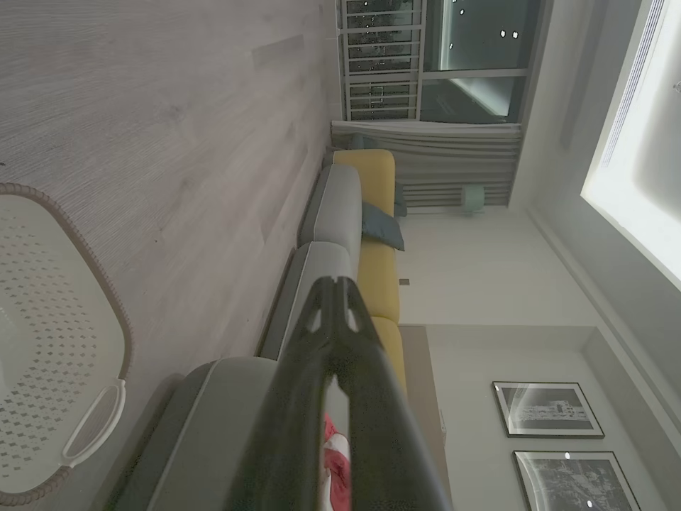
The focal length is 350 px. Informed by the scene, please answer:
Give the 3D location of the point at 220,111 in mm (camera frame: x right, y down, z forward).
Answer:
(-402, -483, 1142)

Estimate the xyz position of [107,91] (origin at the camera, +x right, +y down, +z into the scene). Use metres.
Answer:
(-0.447, -0.315, 0.641)

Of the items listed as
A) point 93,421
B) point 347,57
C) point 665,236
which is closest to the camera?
point 93,421

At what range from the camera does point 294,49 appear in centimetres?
217.7

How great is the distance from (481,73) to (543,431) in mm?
3893

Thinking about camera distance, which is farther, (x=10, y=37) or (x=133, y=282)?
(x=133, y=282)

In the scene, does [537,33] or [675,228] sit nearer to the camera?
[675,228]

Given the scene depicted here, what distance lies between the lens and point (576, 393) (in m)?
2.696

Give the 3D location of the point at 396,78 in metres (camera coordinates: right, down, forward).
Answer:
(0.678, -2.159, 4.118)

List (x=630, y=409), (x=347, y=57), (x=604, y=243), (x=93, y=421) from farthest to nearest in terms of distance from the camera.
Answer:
(x=347, y=57), (x=604, y=243), (x=630, y=409), (x=93, y=421)

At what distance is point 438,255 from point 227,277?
2938mm

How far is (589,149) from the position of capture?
3.557 metres

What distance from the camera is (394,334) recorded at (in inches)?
94.13

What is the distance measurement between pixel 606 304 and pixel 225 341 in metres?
3.342

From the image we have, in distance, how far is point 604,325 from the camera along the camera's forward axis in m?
2.865

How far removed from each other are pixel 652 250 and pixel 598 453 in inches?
66.96

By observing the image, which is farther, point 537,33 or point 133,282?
point 537,33

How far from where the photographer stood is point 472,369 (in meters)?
2.896

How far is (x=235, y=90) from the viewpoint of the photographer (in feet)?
4.100

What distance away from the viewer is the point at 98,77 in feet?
2.025

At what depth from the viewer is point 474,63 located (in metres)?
4.097

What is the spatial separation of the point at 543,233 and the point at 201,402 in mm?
4266

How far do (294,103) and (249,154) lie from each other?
3.297 feet
